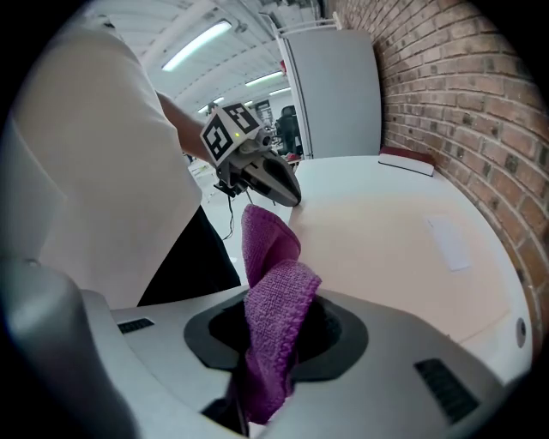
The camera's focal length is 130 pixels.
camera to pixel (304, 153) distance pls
887mm.
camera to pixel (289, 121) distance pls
1759mm.
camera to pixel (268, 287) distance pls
64mm.
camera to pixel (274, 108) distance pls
3779mm.
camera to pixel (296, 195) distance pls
218mm.
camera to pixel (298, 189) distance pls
225mm.
